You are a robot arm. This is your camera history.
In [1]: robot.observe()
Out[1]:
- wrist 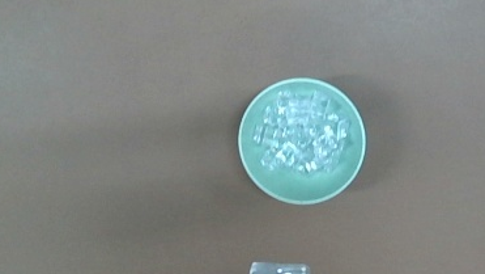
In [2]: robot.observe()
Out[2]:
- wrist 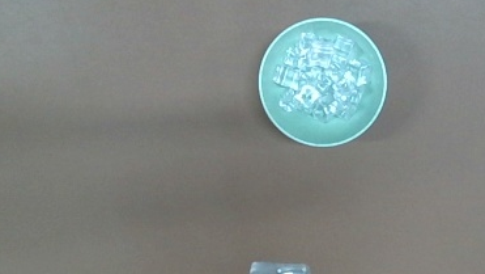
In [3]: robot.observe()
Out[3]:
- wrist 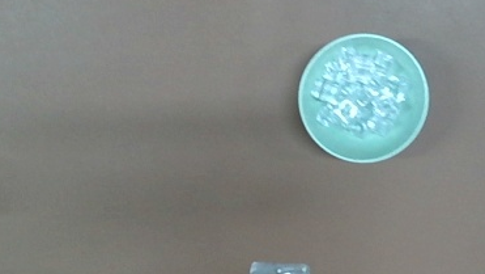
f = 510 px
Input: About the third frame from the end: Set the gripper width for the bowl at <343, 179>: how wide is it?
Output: roughly 5.6 inches
